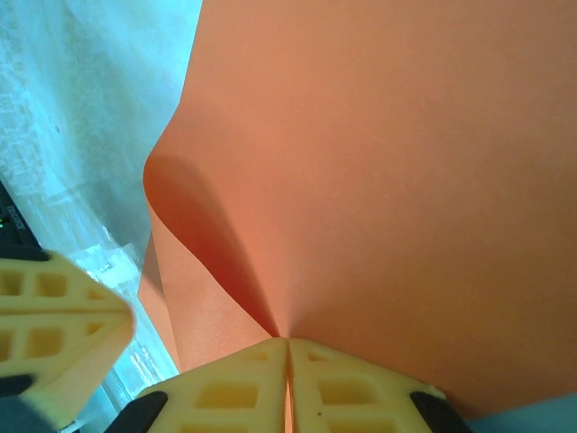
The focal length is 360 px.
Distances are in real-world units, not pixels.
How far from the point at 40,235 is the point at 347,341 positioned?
0.352 m

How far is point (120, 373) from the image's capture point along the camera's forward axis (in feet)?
0.829

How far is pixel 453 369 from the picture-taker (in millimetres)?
61

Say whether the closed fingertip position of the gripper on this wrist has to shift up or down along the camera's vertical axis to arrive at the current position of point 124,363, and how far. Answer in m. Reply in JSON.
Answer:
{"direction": "down", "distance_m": 0.059}

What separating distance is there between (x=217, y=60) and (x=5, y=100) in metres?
0.257

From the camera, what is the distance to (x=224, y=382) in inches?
2.74

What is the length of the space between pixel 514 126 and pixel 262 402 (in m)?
0.057

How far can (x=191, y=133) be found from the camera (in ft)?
0.309

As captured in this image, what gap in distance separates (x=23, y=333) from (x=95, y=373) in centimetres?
2.6

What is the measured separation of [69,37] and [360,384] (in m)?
0.156

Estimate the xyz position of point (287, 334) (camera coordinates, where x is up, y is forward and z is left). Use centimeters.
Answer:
(-2.9, 9.1, 0.0)

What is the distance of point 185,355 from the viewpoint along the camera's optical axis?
0.141m

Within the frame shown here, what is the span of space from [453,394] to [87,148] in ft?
0.550

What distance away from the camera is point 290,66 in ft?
0.220

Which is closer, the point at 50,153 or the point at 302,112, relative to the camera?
the point at 302,112

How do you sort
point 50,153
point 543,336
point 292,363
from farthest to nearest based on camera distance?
point 50,153 → point 292,363 → point 543,336

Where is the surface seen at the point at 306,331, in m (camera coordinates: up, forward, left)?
(-0.027, 0.085, -0.004)

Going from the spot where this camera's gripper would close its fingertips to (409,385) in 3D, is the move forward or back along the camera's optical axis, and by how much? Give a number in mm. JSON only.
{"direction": "back", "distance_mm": 28}

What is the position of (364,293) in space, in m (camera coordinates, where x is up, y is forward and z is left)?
(-0.014, 0.070, -0.015)

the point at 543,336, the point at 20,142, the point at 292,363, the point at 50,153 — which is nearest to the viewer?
the point at 543,336

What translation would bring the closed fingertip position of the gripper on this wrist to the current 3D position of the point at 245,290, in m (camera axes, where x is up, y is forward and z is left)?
(0.016, 0.004, 0.012)

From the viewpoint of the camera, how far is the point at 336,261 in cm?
7.2

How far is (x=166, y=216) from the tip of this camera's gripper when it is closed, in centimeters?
6.0

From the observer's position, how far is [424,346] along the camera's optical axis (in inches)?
2.53

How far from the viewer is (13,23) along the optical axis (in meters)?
0.181

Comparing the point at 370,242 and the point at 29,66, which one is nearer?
the point at 370,242
